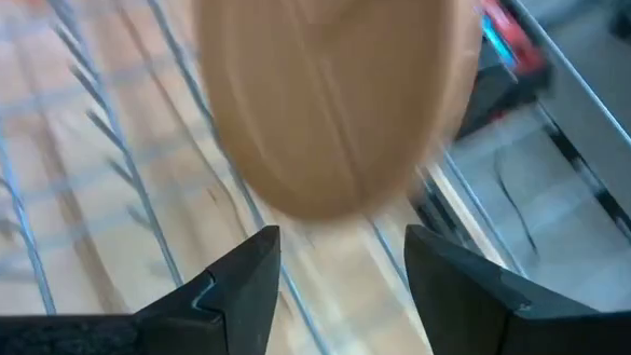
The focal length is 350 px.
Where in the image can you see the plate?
(333, 97)

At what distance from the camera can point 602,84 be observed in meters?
1.497

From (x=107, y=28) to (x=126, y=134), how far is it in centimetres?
10.9

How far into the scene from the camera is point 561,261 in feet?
3.935

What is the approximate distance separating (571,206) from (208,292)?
155.2 cm

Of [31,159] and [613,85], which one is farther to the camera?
[613,85]

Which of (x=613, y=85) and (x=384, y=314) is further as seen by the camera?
(x=613, y=85)

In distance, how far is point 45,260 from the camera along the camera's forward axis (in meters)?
0.249

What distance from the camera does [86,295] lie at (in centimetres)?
24.5

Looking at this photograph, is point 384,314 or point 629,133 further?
point 629,133

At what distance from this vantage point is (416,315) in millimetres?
262

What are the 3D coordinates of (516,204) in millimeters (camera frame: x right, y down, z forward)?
(726, 97, 1256)

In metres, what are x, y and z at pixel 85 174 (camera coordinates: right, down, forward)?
(-0.177, -0.002, 0.273)

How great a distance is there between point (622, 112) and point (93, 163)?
1.908 meters

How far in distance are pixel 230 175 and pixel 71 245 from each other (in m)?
0.123

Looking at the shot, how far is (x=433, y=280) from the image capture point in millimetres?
86

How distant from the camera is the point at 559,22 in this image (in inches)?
62.68

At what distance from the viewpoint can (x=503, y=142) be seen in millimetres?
1336
